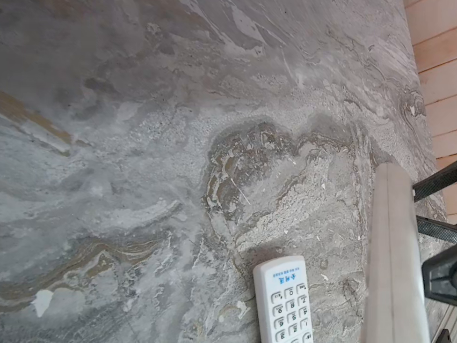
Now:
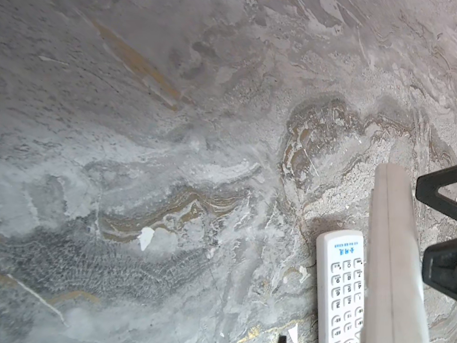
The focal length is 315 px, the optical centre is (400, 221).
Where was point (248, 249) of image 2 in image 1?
[173, 293]
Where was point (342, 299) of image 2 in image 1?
[286, 328]
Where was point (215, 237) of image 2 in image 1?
[132, 287]
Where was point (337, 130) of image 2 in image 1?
[267, 155]
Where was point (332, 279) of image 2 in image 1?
[274, 310]
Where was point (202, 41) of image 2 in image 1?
[96, 77]
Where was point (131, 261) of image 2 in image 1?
[26, 331]
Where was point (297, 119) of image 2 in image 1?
[220, 148]
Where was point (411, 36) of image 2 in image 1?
[341, 51]
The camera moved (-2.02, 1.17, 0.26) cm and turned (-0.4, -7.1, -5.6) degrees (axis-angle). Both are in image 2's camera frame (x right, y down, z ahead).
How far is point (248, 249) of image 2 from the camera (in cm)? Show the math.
Match in image 1: (173, 293)
Lens distortion: small, but non-square pixels can throw off triangulation
Depth by eye: about 24.0 cm
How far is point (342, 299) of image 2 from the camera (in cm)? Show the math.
Match in image 1: (286, 328)
Lens distortion: small, but non-square pixels can throw off triangulation
Depth by eye: about 28.8 cm
